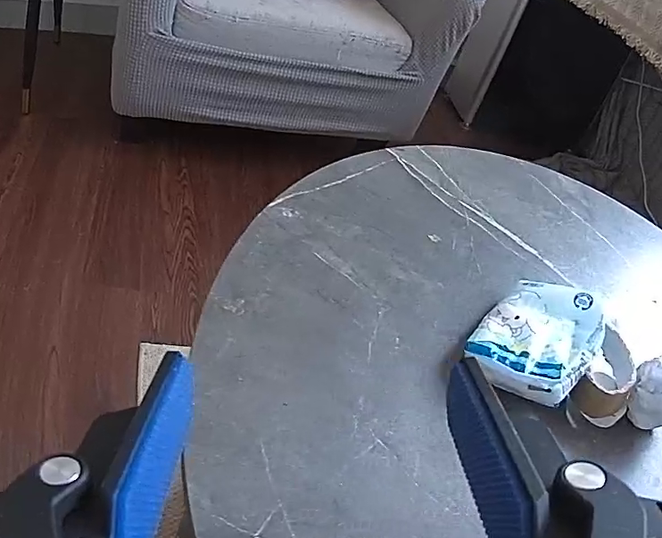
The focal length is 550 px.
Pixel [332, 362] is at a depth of 24.8 centimeters.
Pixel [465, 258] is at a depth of 32.9 centimeters.
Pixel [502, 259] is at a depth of 34.1 centimeters.
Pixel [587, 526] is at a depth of 6.9 centimeters.
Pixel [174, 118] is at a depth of 104.6 centimeters.
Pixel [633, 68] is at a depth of 152.4 centimeters.
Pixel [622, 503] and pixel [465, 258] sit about 26.4 centimeters from each other.
